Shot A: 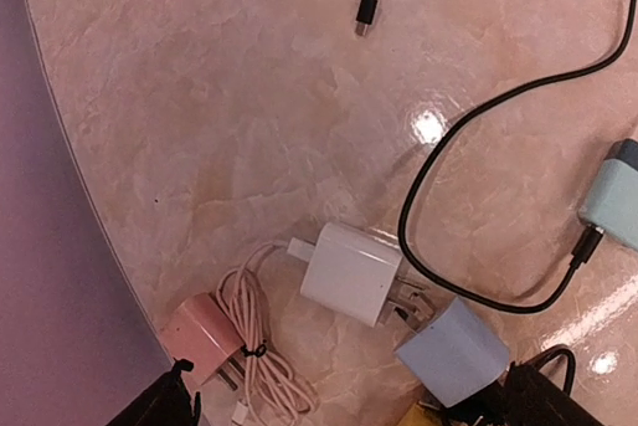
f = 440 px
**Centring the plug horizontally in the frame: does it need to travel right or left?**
Left.

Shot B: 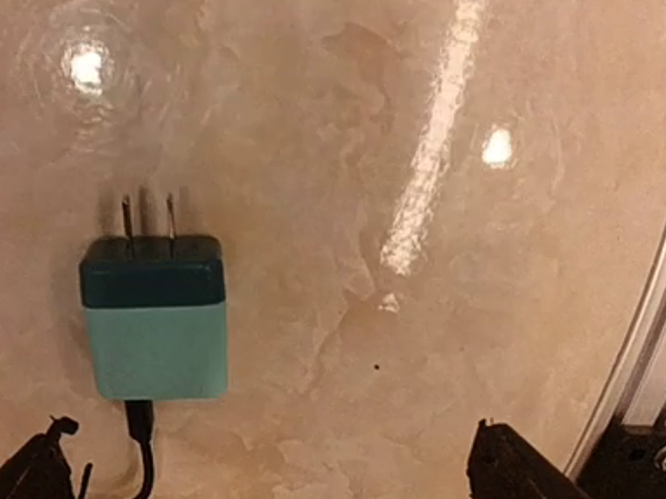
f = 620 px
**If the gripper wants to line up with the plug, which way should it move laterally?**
Left.

